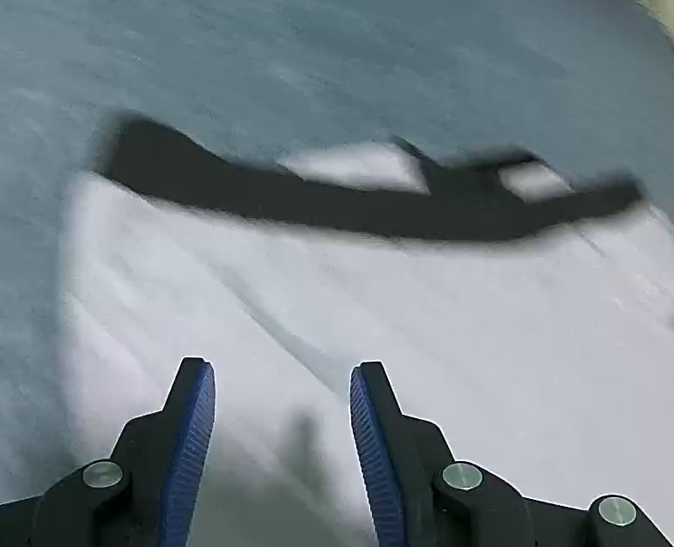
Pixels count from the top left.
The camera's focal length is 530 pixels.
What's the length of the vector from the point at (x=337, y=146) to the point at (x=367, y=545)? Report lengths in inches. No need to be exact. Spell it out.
Nine inches.
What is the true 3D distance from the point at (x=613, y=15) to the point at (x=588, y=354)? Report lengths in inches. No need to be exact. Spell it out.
Thirty-two inches.
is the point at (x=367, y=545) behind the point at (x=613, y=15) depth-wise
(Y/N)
N.
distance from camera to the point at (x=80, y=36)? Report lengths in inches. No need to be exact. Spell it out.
Eleven inches.
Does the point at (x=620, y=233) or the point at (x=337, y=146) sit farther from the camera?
The point at (x=620, y=233).
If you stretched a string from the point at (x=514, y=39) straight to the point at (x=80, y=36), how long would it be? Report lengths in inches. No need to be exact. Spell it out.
Nineteen inches.
